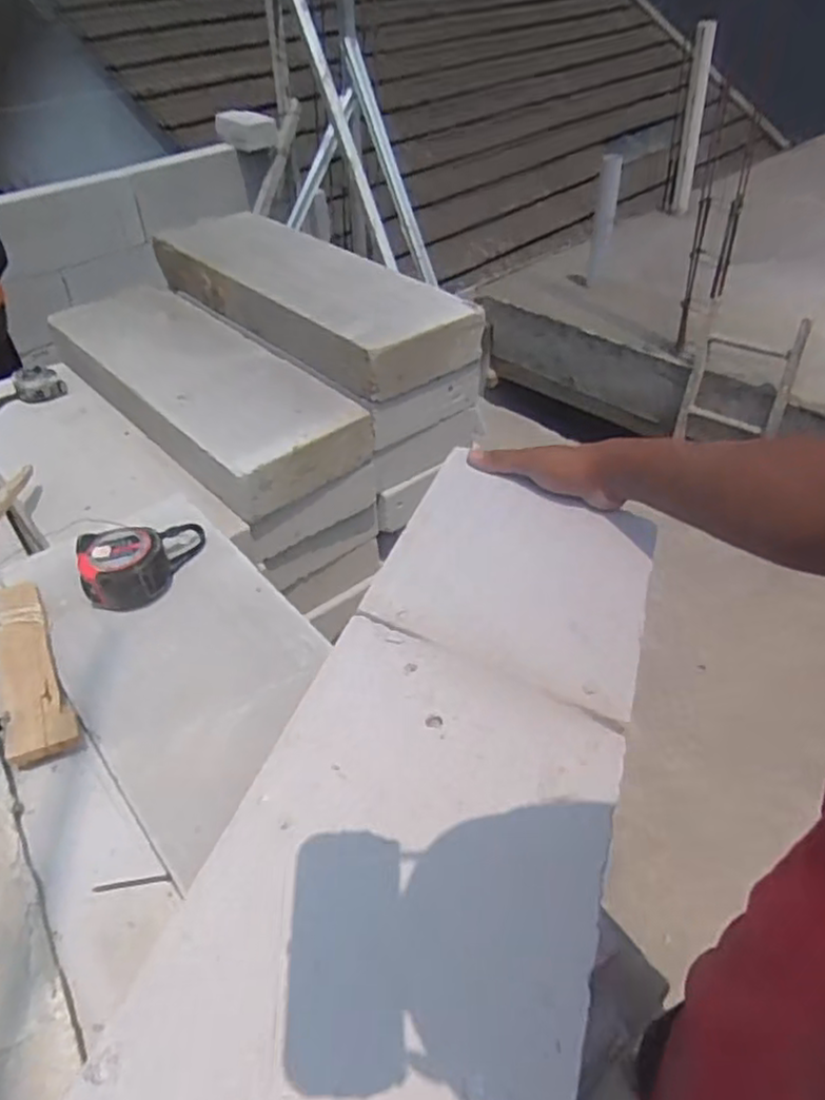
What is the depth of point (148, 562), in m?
0.647
